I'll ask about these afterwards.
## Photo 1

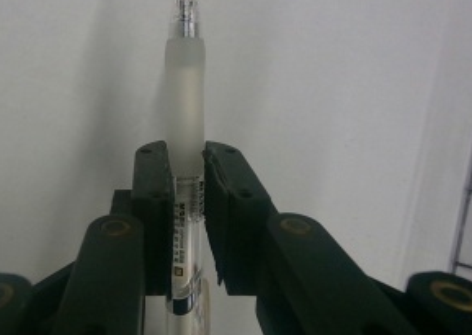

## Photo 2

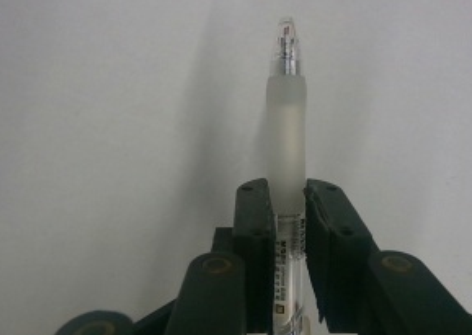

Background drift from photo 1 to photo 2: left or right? right
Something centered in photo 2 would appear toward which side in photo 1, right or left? left
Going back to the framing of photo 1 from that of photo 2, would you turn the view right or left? right
